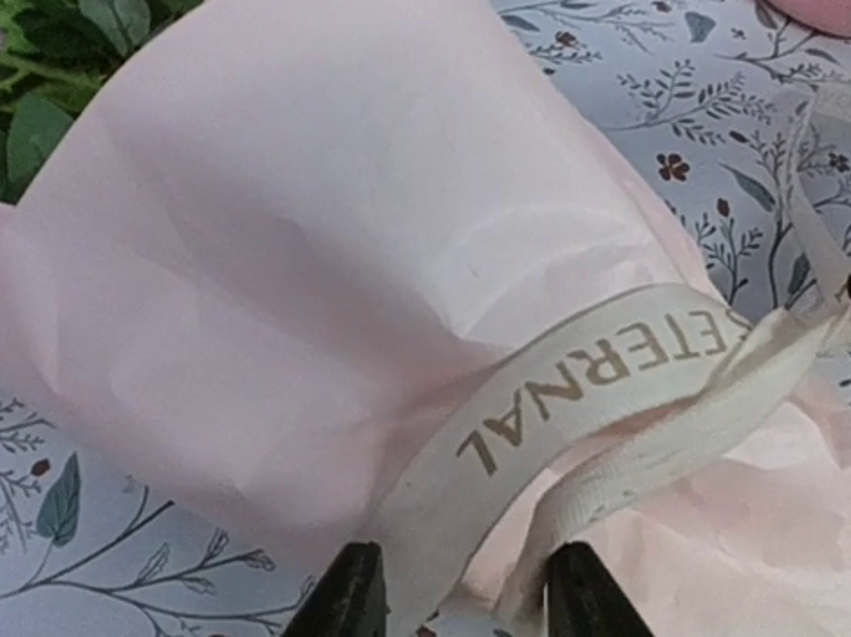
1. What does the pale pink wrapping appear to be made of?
It appears to be made of thin paper.
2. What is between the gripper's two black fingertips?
Part of a cream ribbon
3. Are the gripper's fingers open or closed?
Open
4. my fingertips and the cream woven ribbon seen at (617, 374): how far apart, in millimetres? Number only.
43
